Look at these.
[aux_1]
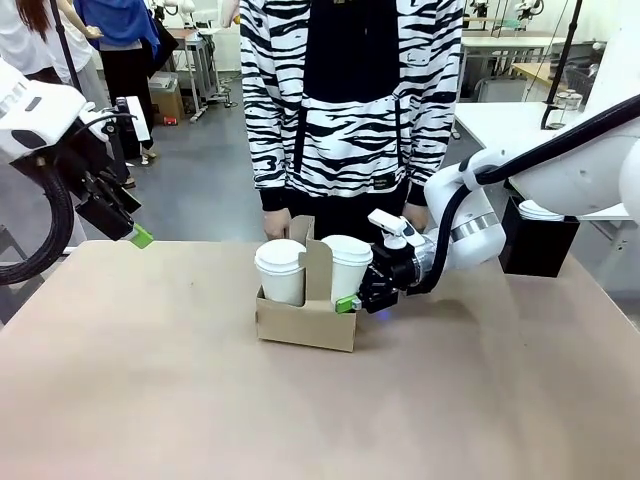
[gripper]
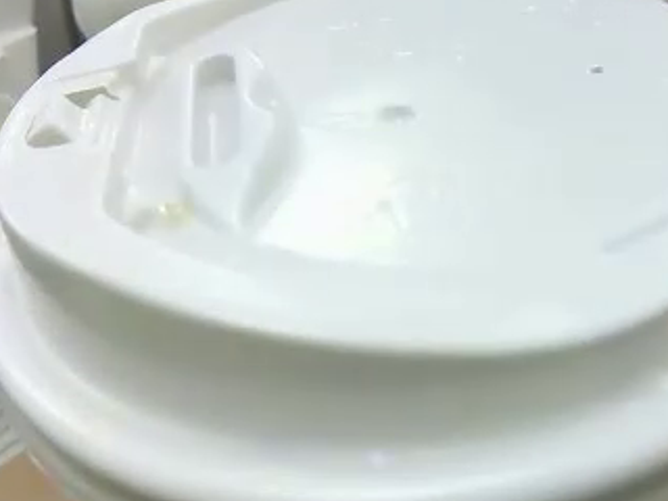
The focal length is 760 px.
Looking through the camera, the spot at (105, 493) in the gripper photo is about 6.2 cm away.
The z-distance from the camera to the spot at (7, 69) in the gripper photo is 99.2 cm.
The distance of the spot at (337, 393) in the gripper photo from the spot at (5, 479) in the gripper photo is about 36.0 cm.
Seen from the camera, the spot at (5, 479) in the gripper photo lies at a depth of 35.4 cm.
